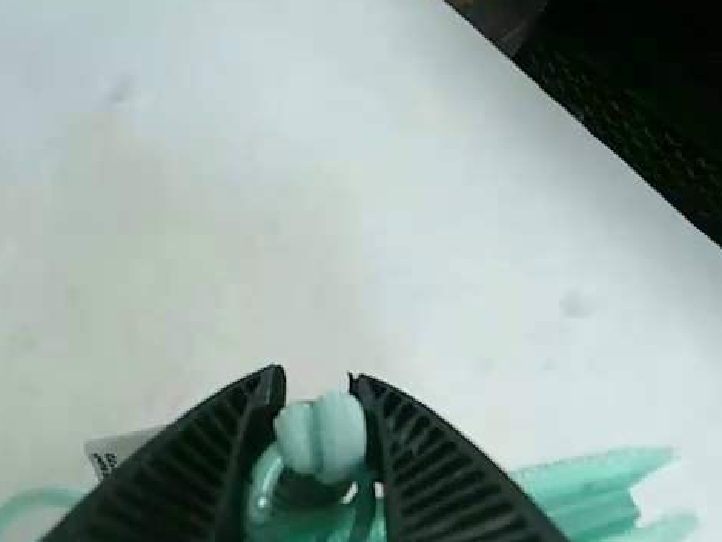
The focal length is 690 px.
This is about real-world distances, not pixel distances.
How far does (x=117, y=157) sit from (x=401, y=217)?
0.508ft

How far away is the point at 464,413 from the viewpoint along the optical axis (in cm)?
34.8

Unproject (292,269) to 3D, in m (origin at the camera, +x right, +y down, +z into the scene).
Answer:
(-0.036, -0.001, 0.360)

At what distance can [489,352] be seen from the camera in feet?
1.192

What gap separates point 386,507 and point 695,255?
37.2cm

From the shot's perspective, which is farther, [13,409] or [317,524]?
[13,409]

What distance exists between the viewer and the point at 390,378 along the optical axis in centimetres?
34.8

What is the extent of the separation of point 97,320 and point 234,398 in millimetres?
234

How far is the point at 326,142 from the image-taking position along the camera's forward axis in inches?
15.47

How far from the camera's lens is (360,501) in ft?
0.388

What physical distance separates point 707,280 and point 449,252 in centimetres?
15.5

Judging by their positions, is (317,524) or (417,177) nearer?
(317,524)

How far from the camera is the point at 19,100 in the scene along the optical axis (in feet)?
1.205

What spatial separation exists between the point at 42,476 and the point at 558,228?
0.295m

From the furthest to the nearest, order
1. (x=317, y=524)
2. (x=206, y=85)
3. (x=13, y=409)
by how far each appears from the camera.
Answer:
(x=206, y=85) → (x=13, y=409) → (x=317, y=524)

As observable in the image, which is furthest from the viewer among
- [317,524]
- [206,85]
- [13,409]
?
[206,85]

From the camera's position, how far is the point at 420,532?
89 mm

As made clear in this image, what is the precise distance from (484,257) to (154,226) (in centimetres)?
17.8

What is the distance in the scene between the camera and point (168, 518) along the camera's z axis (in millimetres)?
90

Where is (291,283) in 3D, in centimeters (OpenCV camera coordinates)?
(-3.6, 0.6, 35.7)

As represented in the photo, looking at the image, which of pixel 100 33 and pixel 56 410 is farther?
pixel 100 33

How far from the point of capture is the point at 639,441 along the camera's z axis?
36.0cm

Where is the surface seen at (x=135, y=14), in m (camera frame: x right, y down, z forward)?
(-0.129, -0.147, 0.401)
